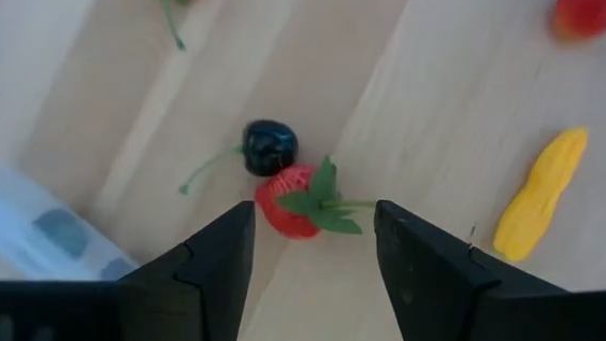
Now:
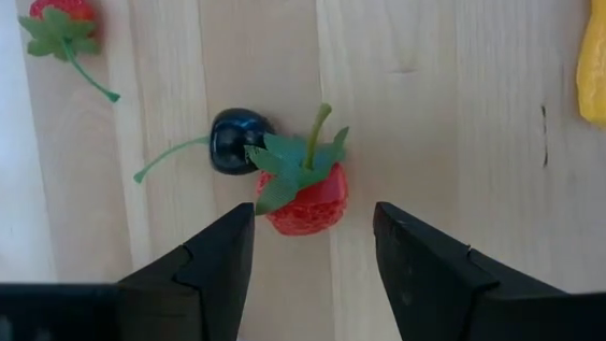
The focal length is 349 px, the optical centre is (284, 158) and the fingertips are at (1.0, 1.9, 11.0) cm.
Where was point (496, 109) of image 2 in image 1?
[445, 218]
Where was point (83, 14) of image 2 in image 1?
out of view
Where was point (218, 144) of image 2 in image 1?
[254, 147]
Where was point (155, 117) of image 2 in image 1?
[202, 82]
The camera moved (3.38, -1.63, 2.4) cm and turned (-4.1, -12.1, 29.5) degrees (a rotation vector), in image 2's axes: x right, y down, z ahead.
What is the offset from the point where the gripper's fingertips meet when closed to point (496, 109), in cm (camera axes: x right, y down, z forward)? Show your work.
Same point in image 1: (445, 218)
Lens distortion: small
With the camera's turn undone = (445, 218) rotated by (4.1, 12.1, -29.5) degrees = (546, 81)
Parallax in x = 546 - 496 = 50 px
Pixels from centre = 546 - 284 = 262 px
Depth = (focal length · move right - pixels from centre · move ahead) / parallax = (349 · 3.38 - 262 · 2.4) / 50 = (1179.62 - 628.8) / 50 = 550.82 / 50 = 11.0 cm
Right of the camera = (x - centre x) · depth / focal length = (496 - 284) · 11.0 / 349 = 6.7 cm
Down from the camera = (y - centre y) · depth / focal length = (109 - 158) · 11.0 / 349 = -1.5 cm
Offset = (right, down, depth) - fingertips = (6.7, -1.5, 11.0) - (1.0, 1.9, 11.0) = (5.7, -3.4, 0.0) cm
Between the fingers? no
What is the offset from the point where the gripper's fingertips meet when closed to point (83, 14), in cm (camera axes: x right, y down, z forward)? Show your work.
Same point in image 1: out of view, so can't triangulate
Depth ≈ 14.1 cm
Right of the camera = (x - centre x) · depth / focal length = (83 - 284) · 14.1 / 349 = -8.1 cm
Down from the camera = (y - centre y) · depth / focal length = (14 - 158) · 14.1 / 349 = -5.8 cm
Offset = (right, down, depth) - fingertips = (-8.1, -5.8, 14.1) - (1.0, 1.9, 11.0) = (-9.1, -7.7, 3.1) cm
Between the fingers? no
